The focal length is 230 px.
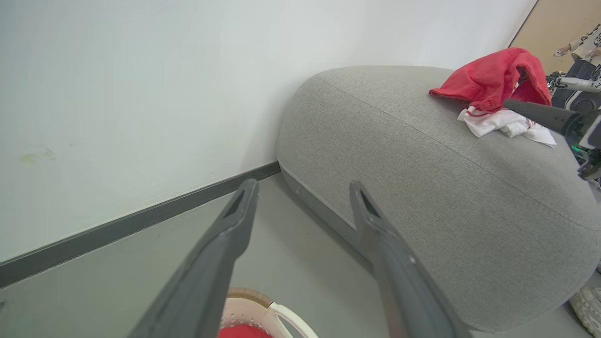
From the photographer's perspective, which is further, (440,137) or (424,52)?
(424,52)

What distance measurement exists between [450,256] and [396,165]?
0.159 meters

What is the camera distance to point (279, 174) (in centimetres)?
66.7

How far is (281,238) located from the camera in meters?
0.508

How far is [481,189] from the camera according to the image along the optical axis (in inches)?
11.68

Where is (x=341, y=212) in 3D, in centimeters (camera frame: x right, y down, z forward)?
(7.5, 6.6, 44.4)

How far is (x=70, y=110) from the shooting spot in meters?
0.260

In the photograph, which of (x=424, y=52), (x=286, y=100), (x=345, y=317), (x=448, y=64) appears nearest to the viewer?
(x=345, y=317)

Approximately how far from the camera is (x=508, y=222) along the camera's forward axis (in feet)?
0.924

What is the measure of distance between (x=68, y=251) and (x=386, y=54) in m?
0.879

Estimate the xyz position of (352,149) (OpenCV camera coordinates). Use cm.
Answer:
(8.5, -5.1, 38.9)

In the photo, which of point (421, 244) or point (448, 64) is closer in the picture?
point (421, 244)

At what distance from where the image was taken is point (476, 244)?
308 mm

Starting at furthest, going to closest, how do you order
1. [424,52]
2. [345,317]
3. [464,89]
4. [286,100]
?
[424,52] → [286,100] → [345,317] → [464,89]

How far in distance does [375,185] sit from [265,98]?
286 mm

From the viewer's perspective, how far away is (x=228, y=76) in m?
0.386

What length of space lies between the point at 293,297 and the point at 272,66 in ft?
1.459

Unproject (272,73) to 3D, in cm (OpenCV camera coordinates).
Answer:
(-6.0, -21.0, 44.8)

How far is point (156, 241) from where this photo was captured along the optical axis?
42.7 centimetres

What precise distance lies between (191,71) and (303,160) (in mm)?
251

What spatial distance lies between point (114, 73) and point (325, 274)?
1.589 ft

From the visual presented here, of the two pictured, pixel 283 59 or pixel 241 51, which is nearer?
pixel 241 51

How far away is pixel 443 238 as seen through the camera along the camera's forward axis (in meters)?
0.334
